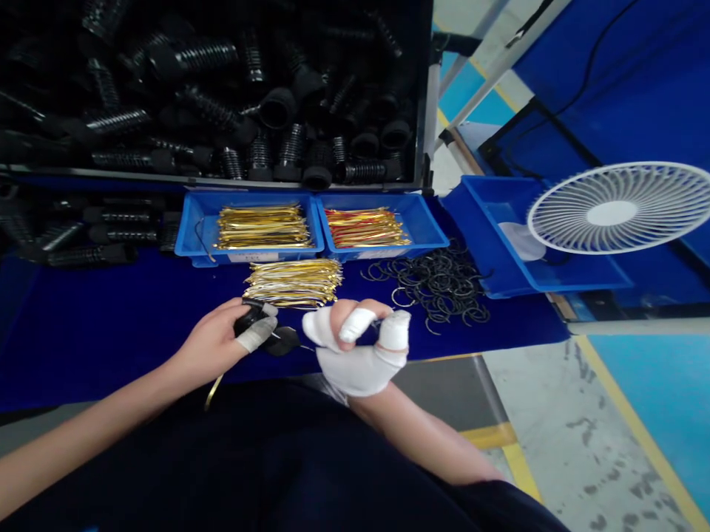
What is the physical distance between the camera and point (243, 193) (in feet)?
1.12

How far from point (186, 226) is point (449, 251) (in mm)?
448

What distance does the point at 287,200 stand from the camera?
1.227 ft

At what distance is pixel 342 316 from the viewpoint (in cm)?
21.2

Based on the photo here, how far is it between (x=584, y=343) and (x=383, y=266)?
7.604ft

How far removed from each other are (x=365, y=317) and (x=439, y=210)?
0.42m

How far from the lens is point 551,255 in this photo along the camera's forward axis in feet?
1.70

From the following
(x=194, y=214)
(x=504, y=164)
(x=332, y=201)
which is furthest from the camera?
(x=504, y=164)

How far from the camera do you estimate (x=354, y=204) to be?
429 mm

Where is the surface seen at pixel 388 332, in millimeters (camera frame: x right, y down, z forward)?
(26, 72, 196)

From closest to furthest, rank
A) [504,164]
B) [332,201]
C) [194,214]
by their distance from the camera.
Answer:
[194,214], [332,201], [504,164]

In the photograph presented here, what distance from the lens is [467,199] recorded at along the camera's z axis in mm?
478

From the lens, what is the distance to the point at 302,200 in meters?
0.38

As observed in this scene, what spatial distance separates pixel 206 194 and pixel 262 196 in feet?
0.29

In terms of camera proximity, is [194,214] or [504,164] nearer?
[194,214]

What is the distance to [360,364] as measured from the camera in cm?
20.7

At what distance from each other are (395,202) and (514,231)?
0.804 feet

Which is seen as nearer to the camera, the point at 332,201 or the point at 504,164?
the point at 332,201

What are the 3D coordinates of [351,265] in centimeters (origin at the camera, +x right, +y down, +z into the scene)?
(-0.9, -0.2, 40.0)

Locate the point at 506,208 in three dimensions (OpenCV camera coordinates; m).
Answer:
(0.340, -0.175, 0.613)

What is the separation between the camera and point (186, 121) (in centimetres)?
24.7

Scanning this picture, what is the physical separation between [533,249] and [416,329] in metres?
0.32

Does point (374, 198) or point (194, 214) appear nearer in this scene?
point (194, 214)
